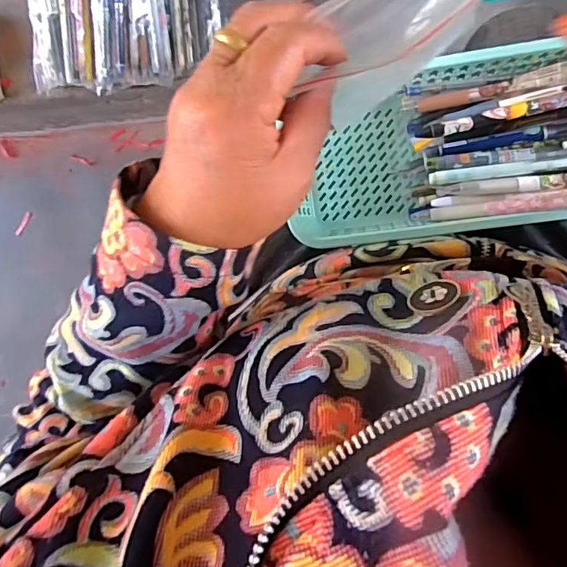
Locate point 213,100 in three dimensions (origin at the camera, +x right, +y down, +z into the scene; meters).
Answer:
(-0.026, -0.071, 0.179)

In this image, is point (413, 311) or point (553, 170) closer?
point (413, 311)

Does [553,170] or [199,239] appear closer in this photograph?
[199,239]

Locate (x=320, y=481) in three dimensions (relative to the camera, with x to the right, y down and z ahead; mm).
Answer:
(11, 53, 144)

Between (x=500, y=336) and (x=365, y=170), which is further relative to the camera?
(x=365, y=170)

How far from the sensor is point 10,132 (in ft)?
2.931

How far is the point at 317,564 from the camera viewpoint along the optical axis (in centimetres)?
13.7

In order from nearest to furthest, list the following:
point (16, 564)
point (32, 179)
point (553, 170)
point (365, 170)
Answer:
point (16, 564) < point (553, 170) < point (365, 170) < point (32, 179)

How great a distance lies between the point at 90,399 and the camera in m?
0.276

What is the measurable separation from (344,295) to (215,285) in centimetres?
6.6

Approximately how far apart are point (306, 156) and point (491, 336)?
0.106m

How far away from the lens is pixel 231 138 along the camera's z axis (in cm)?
18.4

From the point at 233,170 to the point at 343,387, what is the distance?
3.91 inches

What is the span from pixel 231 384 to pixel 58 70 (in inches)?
23.11

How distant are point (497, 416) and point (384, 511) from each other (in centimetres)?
4.4

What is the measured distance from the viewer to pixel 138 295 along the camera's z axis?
233mm

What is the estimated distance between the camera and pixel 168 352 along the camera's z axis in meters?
0.257

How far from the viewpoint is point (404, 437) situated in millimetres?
138

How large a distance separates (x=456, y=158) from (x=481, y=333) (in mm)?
188

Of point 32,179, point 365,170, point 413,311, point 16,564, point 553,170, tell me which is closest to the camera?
point 16,564

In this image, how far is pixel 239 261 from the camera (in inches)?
9.04

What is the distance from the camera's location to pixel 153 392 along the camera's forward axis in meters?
0.244

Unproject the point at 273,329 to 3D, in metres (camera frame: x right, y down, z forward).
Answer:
(-0.004, 0.020, 0.246)
